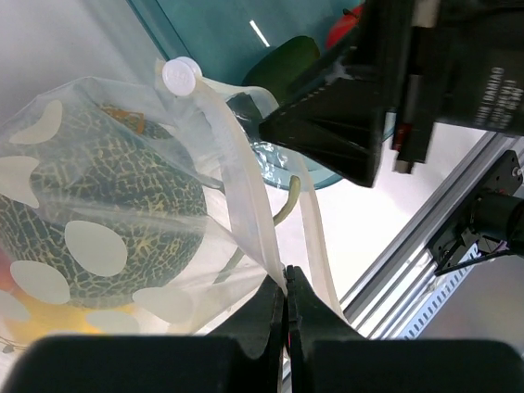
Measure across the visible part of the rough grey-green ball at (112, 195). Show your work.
True size ≈ 8.8 cm
Endpoints: (14, 260), (168, 159)
Apparent size = √((168 - 14)² + (260 - 159)²) = 184 px
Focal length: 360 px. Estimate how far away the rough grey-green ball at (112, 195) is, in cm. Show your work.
Depth = focal length × true size / apparent size = 360 × 8.8 / 184 = 17.2 cm
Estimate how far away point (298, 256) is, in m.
0.399
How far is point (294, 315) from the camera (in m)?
0.093
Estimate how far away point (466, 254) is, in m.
0.548
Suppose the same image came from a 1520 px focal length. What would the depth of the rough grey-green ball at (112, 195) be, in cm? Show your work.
Depth = focal length × true size / apparent size = 1520 × 8.8 / 184 = 72.7 cm
